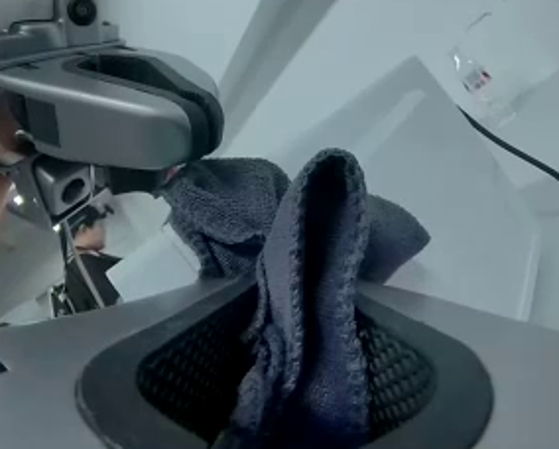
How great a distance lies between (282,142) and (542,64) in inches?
43.60

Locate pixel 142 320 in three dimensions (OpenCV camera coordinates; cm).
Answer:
(-3.5, 2.6, 7.8)

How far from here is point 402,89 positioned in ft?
0.716

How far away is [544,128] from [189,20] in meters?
1.327

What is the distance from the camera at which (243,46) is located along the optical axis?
1.001 metres

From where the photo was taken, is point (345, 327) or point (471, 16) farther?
point (471, 16)

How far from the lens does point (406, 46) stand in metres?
0.721

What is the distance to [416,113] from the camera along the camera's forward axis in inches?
8.52

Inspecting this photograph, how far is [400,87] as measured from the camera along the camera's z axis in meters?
0.219

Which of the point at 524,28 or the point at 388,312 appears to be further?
the point at 524,28

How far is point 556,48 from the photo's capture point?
1.515ft

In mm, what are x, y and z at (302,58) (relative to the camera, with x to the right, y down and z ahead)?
(85, -624, 1002)

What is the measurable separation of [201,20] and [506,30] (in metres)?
1.109

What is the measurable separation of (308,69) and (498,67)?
67.5 centimetres

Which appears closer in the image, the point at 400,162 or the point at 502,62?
the point at 400,162

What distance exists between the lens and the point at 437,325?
7.3 cm

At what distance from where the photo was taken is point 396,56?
76.3 centimetres
